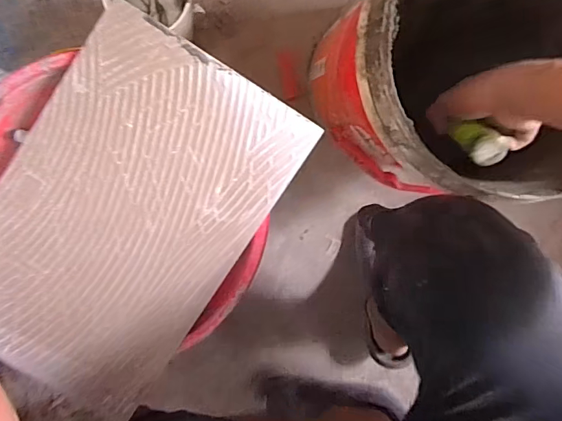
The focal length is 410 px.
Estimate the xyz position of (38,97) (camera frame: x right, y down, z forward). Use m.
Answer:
(-0.225, -0.104, 0.345)

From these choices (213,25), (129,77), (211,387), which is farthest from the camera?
(211,387)

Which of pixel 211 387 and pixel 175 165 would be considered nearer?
pixel 175 165

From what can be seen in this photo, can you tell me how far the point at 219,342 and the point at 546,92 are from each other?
611 mm

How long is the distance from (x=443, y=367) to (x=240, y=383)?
0.519m

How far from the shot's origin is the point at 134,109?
350 mm

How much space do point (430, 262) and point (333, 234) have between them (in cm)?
45.4

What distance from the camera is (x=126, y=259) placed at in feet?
1.232

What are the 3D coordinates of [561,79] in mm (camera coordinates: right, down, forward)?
(234, -115, 391)

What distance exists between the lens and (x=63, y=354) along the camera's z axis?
14.93 inches

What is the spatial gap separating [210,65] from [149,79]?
0.055 meters

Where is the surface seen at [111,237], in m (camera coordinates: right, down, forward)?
(-0.160, 0.025, 0.368)

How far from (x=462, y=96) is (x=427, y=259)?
0.794 ft

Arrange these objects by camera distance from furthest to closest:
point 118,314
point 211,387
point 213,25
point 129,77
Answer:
point 211,387
point 213,25
point 118,314
point 129,77

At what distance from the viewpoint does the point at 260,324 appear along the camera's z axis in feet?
2.609

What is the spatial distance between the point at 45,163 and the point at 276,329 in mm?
572

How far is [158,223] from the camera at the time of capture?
1.229 feet

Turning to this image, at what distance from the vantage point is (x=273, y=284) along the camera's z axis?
2.583 ft

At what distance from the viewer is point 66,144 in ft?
1.118

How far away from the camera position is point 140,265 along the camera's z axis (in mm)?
381

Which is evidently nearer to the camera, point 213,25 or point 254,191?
point 254,191

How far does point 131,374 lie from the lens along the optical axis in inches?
15.74

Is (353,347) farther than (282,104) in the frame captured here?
Yes
